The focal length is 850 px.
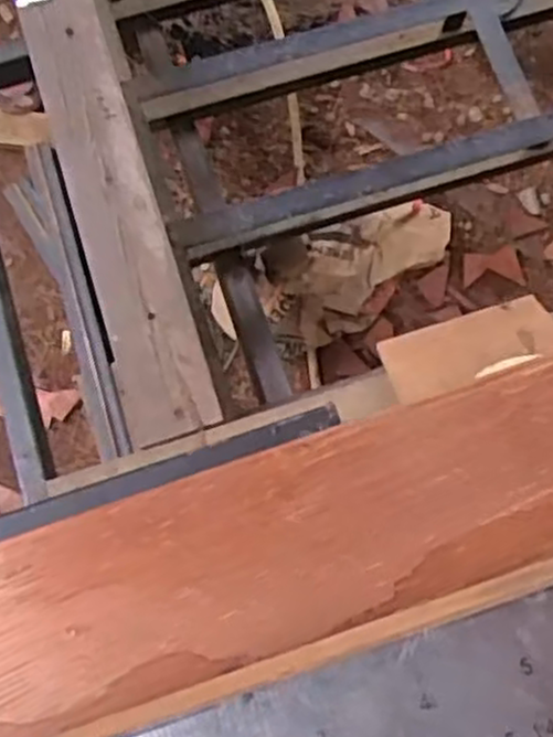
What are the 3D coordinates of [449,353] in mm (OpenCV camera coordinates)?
(181, -16, 886)

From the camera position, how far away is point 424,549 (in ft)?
0.874

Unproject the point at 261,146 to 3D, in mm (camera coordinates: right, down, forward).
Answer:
(-30, -436, 1639)

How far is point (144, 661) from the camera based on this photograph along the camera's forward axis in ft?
0.854

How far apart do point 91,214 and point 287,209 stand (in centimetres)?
25.9

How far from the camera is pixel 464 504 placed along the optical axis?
27.1 cm

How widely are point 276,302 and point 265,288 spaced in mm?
32

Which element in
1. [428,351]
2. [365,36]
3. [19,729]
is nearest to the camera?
[19,729]

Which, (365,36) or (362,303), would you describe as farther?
(362,303)

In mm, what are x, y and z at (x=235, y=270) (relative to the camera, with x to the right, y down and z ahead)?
(-58, -140, 1206)

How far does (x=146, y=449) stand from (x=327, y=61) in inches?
29.47

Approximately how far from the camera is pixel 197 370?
0.899 metres

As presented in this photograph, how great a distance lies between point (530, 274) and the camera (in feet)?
5.388

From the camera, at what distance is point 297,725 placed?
0.678ft

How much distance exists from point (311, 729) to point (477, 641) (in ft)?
0.145

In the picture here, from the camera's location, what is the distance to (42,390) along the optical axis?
1.553 metres

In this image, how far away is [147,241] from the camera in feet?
3.009

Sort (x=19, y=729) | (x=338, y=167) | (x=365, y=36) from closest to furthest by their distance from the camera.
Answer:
(x=19, y=729) < (x=365, y=36) < (x=338, y=167)

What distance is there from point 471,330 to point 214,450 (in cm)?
47.6

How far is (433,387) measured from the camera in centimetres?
88.0

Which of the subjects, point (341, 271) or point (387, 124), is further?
point (387, 124)

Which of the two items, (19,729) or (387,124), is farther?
(387,124)

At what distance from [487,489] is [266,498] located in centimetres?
7.0
